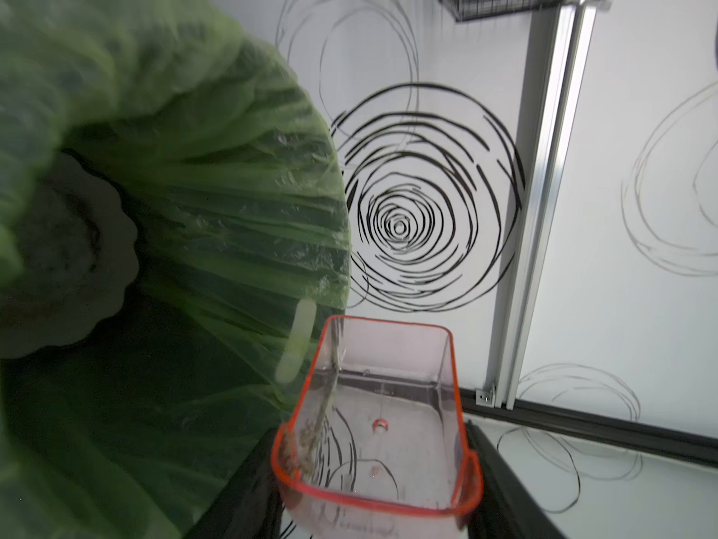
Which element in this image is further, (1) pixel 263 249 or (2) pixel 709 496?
(2) pixel 709 496

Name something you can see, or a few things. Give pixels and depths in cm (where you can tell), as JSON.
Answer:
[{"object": "green bag", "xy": [211, 196], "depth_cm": 23.1}, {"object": "tray", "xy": [385, 396]}, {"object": "shavings", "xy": [302, 443], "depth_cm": 9.6}]

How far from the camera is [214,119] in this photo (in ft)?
0.51

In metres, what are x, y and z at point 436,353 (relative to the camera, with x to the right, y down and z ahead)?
(0.034, 0.033, 0.127)

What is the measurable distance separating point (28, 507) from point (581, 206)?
0.45 m

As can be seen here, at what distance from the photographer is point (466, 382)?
0.54 m

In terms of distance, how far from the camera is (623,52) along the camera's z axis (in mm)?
273

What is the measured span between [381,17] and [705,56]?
0.31 meters

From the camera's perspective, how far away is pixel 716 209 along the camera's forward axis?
1.003 ft

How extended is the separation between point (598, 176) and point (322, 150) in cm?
32.6

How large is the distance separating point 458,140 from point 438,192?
0.07 m

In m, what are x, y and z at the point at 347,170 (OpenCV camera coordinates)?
(-0.015, -0.132, 0.435)

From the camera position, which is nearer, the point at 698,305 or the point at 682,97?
the point at 682,97

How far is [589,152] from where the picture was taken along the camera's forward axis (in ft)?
1.05

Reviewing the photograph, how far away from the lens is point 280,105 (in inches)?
6.24

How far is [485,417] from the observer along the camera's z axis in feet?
1.74

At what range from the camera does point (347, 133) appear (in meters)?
0.41
